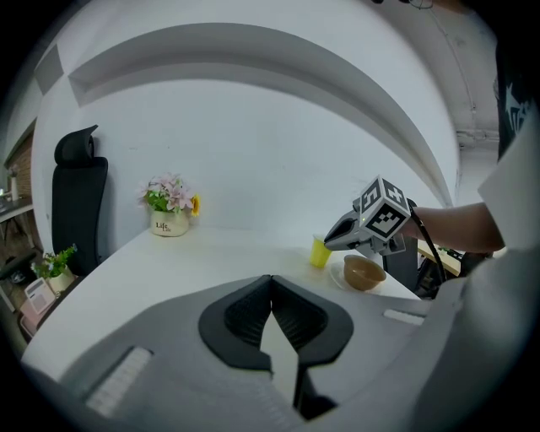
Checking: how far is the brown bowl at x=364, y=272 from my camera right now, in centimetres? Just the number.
27.5
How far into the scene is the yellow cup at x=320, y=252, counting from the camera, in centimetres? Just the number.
32.5
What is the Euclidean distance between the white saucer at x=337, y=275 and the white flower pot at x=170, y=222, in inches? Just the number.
19.7
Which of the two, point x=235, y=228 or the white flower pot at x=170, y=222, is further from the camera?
point x=235, y=228
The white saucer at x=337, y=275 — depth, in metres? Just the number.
0.297
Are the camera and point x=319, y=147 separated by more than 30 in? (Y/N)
N.
